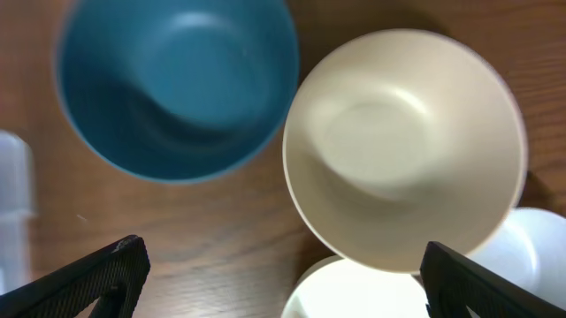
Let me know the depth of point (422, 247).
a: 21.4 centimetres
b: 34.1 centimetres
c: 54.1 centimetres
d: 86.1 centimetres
a
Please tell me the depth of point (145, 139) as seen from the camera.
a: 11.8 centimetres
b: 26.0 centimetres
b
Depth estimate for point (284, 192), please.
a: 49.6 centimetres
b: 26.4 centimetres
b
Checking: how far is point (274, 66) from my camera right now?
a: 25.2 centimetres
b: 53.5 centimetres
a
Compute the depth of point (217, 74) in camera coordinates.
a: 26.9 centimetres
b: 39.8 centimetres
a
